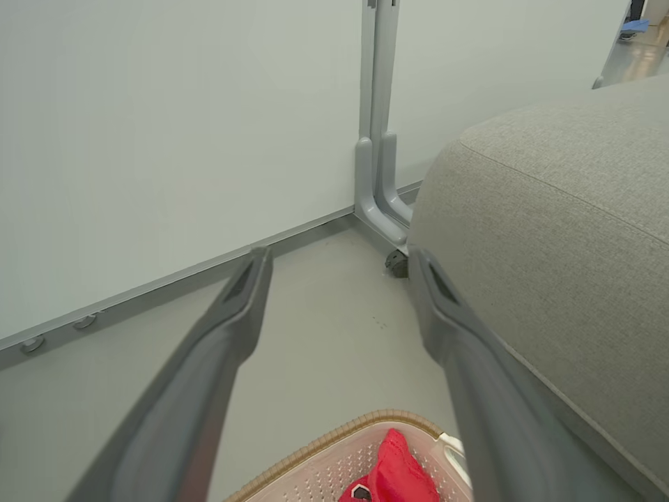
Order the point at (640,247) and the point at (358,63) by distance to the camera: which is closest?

point at (640,247)

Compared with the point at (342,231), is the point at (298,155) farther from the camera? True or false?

false

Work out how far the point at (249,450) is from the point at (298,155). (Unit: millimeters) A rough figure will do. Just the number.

482

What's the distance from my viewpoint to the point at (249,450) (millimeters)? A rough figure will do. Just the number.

468

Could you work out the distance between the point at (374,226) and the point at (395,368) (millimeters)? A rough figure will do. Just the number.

300

